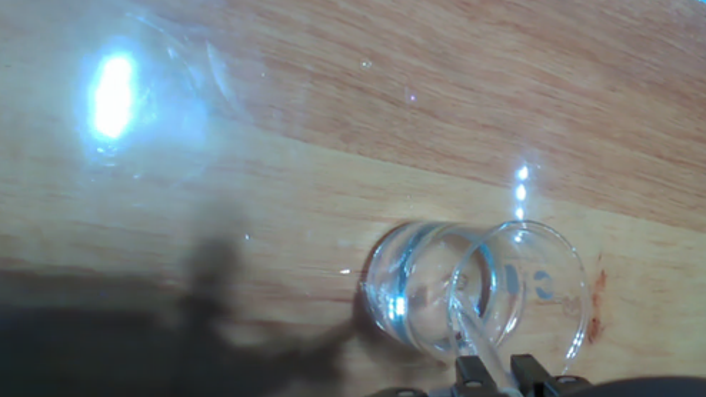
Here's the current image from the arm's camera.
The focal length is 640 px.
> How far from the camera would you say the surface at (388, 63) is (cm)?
37.6 centimeters, roughly.
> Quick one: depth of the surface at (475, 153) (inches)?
Estimated at 15.7 inches.
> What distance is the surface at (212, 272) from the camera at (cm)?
34.0 centimeters, roughly.
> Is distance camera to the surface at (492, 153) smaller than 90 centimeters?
Yes.
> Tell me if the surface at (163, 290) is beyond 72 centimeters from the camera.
No.
